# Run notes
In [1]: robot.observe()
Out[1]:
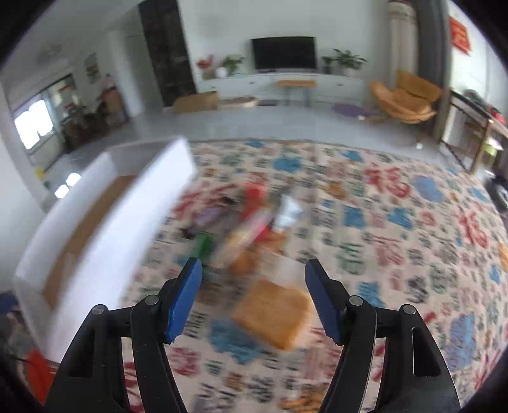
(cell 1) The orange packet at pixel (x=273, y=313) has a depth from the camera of 7.1 inches.
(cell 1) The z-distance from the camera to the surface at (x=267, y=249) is 11.5 inches.
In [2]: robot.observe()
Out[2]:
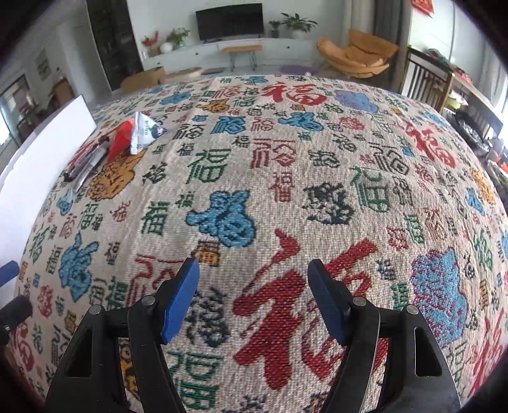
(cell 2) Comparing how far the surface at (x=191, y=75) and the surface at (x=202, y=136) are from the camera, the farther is the surface at (x=191, y=75).
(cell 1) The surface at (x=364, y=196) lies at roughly 13.2 inches from the camera.
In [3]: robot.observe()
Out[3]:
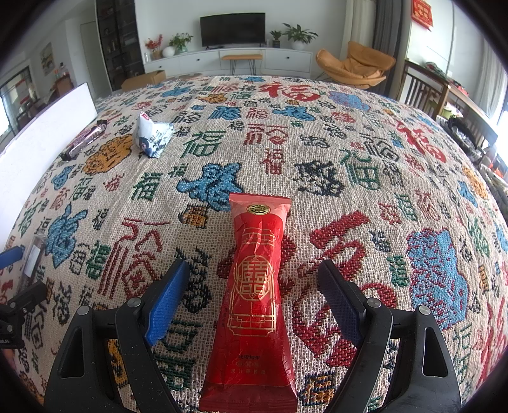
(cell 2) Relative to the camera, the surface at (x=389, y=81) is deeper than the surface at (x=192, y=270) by 53.1 inches.
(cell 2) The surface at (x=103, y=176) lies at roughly 8.4 inches from the camera.
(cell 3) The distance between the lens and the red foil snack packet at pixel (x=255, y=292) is 3.2 inches.
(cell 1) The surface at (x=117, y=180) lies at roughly 19.6 inches from the camera.
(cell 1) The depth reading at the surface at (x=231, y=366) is 7.1 inches.
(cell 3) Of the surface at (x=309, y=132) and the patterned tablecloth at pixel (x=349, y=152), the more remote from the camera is the surface at (x=309, y=132).
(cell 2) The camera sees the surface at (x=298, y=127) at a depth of 9.2 inches.
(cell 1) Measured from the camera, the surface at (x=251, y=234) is 10.4 inches away.
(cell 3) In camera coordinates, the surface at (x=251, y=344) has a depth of 2.6 inches.
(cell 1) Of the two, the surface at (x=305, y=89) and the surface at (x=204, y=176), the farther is the surface at (x=305, y=89).
